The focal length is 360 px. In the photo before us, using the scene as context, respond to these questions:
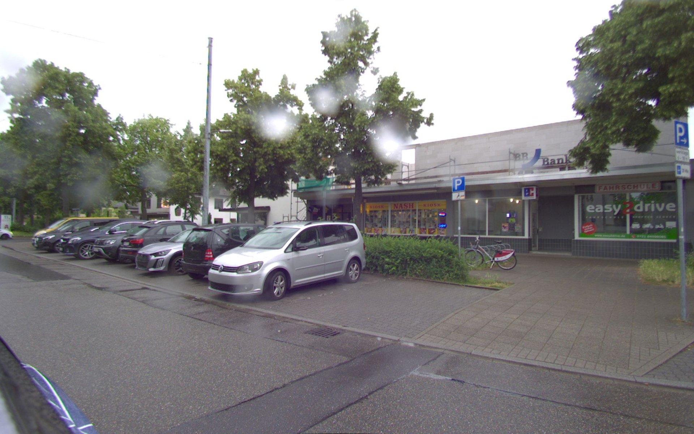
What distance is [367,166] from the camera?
611 inches

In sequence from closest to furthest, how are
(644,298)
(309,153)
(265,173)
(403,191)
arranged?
(644,298)
(309,153)
(403,191)
(265,173)

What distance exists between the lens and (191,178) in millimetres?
29831

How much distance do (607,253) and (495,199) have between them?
553 cm

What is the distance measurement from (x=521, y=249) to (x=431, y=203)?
18.5ft

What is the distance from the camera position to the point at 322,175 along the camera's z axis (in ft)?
59.7

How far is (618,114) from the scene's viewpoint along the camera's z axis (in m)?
10.0

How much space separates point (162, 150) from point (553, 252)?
3324 cm

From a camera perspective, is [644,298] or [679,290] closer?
[644,298]

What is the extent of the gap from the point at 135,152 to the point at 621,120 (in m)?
35.8

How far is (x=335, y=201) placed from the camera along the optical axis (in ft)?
87.9

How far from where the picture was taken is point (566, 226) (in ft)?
61.1

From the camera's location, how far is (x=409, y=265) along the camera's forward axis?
10.5 m

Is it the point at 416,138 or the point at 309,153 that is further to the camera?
the point at 416,138

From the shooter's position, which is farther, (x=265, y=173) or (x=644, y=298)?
(x=265, y=173)

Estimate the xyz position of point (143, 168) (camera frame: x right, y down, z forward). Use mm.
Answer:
(-18035, -4162, 32774)

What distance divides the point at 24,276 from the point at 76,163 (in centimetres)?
1869

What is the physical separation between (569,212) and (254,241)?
16.9m

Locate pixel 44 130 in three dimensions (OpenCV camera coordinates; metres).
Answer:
(-21.58, -6.05, 26.18)

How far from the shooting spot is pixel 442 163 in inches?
830

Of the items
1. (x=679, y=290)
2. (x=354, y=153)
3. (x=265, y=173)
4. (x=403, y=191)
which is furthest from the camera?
(x=265, y=173)

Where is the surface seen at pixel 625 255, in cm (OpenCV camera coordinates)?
(1242, 170, 1580)

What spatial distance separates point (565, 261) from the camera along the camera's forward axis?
49.2 ft
